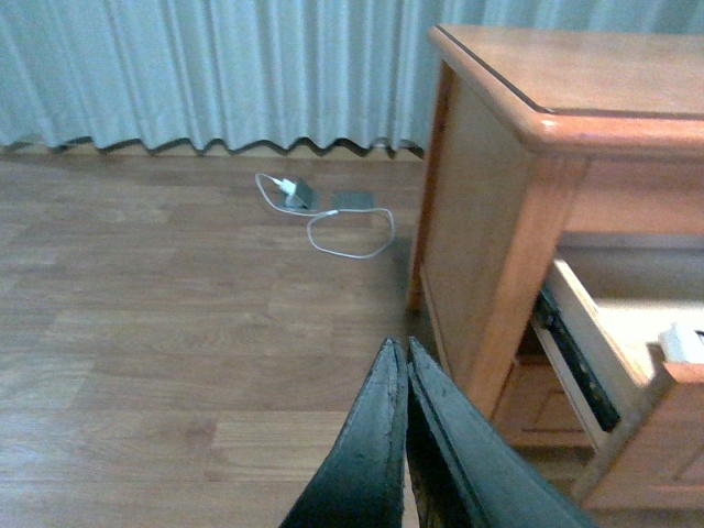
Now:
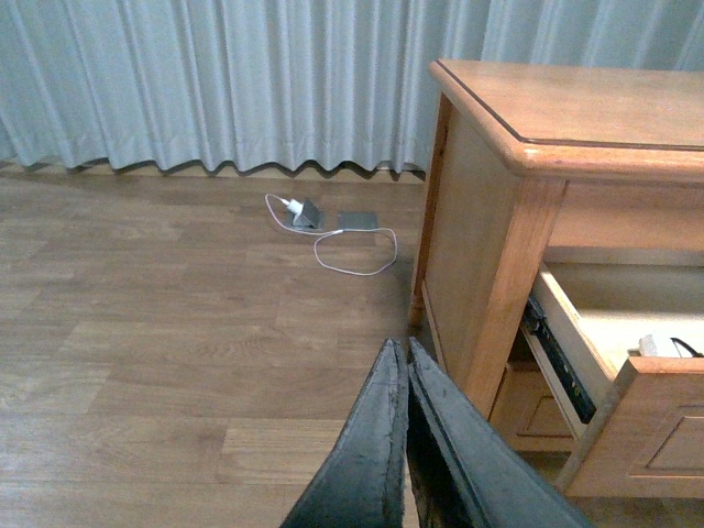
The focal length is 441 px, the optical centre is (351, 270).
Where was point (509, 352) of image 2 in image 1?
[517, 346]
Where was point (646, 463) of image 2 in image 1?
[674, 475]
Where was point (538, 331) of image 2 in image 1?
[551, 326]
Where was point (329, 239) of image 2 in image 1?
[323, 220]
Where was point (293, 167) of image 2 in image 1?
[285, 145]
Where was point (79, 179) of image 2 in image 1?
[62, 159]
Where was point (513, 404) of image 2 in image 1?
[519, 399]
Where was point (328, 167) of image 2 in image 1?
[322, 145]
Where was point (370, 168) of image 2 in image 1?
[365, 146]
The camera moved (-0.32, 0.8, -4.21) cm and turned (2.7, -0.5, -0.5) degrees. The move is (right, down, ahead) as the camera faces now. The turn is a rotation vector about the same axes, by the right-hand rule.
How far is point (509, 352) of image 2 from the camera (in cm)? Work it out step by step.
Match in image 1: (517, 346)
Lens distortion: small
Corrected for the turn = (517, 346) rotated by (-2.7, 0.5, 0.5) degrees = (522, 369)
Disparity in y = 369 - 352 = 17 px
Pixels from centre = 369 - 270 = 99 px
Depth = (focal length × move down - pixels from centre × move ahead) / disparity = (441 × 0.8 - 99 × (-4.21)) / 17 = (352.8 - (-416.79)) / 17 = 769.59 / 17 = 45.3 cm
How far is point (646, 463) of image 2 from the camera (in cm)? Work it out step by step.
Match in image 1: (674, 475)
Lens distortion: small
Corrected for the turn = (674, 475) rotated by (-2.7, 0.5, 0.5) degrees = (686, 505)
Disparity in y = 505 - 463 = 42 px
Pixels from centre = 505 - 270 = 235 px
Depth = (focal length × move down - pixels from centre × move ahead) / disparity = (441 × 0.8 - 235 × (-4.21)) / 42 = (352.8 - (-989.35)) / 42 = 1342.15 / 42 = 32.0 cm
